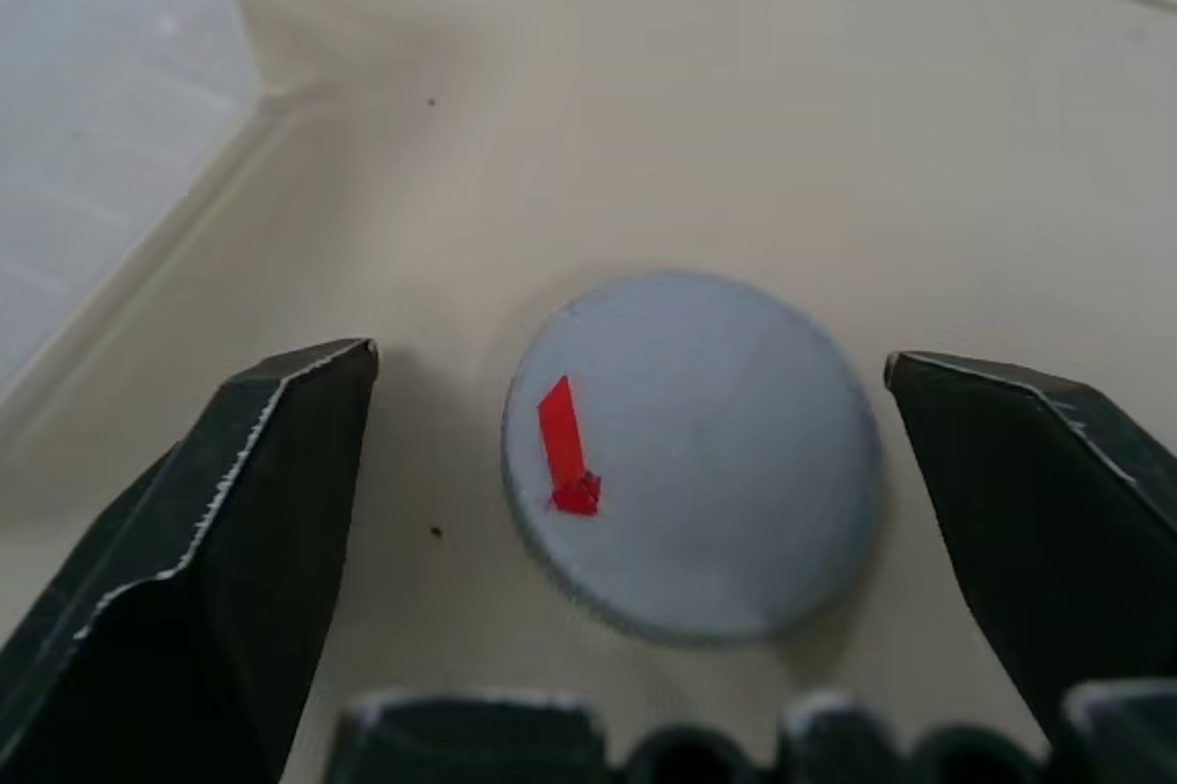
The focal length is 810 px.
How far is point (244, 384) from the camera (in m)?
0.07
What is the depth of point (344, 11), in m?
0.15
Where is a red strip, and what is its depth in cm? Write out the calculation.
Location: (573, 482)
Edges: (557, 384), (580, 514)
Span in the image = √((580 − 557)² + (514 − 384)²) = 132 px
Actual span ≈ 1.6 cm
Depth = focal length × actual span ÷ span in the image = 810 × 1.6 ÷ 132 = 9.8 cm
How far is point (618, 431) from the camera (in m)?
0.10
